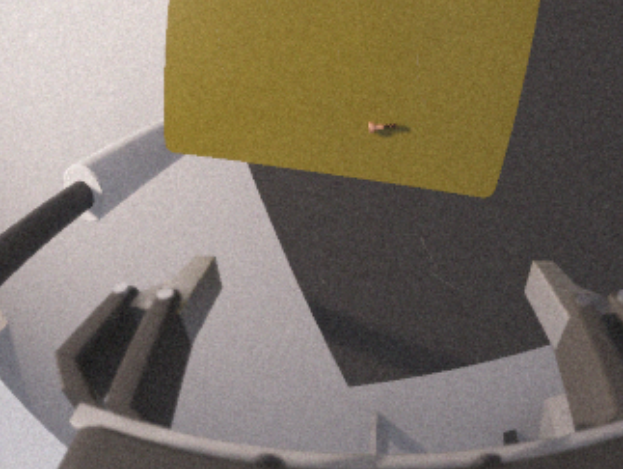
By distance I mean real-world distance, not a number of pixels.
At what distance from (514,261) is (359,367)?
0.296 metres

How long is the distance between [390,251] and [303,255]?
11.1 centimetres

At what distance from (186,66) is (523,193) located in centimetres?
42.7

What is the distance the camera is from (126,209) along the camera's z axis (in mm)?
1412

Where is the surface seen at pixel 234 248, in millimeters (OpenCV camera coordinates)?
(-296, 54, 1407)

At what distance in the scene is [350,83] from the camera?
36.5 centimetres

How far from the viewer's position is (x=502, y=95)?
0.339m

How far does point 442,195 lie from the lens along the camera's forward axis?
41.0 centimetres

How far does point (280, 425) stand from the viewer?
202.1 cm

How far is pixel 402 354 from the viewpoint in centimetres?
54.8

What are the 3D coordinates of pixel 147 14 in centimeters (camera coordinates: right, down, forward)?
(-58.0, -71.0, 101.4)

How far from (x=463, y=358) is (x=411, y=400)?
4.554 feet

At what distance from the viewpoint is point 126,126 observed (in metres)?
1.229

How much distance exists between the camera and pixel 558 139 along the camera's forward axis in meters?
0.349

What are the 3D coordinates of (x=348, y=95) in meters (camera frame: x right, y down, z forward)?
(0.037, -0.146, 0.371)

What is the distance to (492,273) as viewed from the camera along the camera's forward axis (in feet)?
1.481
